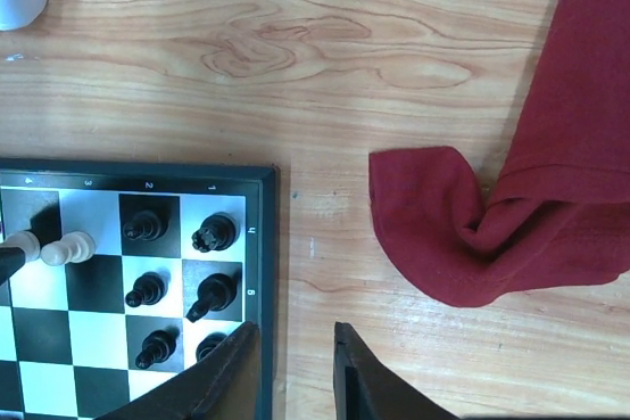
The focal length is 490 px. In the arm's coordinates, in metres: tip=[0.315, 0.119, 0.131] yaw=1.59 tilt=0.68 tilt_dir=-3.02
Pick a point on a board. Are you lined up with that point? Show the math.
Board: pixel (36, 364)
Spot straight below the gripper: (322, 268)
Error right in the image ≈ -0.158 m
Error up in the image ≈ -0.054 m
Image right, in the arm's axes = (cos(yaw), sin(yaw)) = (cos(1.59), sin(1.59)) = (-0.019, 1.000)
Image up, in the arm's axes = (-sin(yaw), cos(yaw)) = (-1.000, -0.019)
Move = error right × image right + error up × image up = -0.158 × (-0.019, 1.000) + (-0.054) × (-1.000, -0.019) = (0.057, -0.157) m
Target = tip + move = (0.315, 0.119) + (0.057, -0.157) = (0.372, -0.038) m
Distance to move = √(0.057² + (-0.157)²) = 0.167 m
Lined up (within 0.02 m)? 0.167 ≥ 0.02, so no
